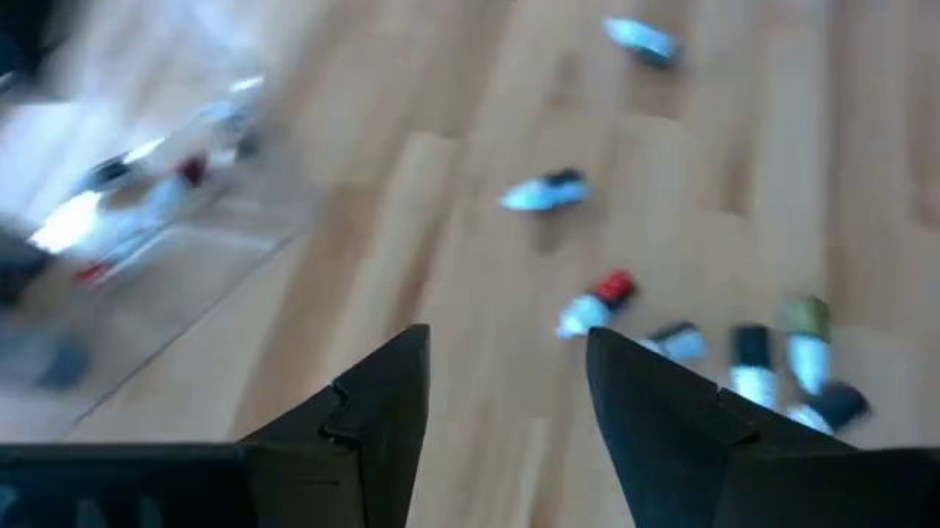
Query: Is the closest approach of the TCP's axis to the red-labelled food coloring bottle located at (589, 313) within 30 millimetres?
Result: no
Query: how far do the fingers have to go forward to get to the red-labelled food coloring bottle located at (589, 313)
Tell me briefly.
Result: 139 millimetres more.
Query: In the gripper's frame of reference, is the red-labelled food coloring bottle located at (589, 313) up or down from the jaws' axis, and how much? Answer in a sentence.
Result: It's 56 millimetres down.
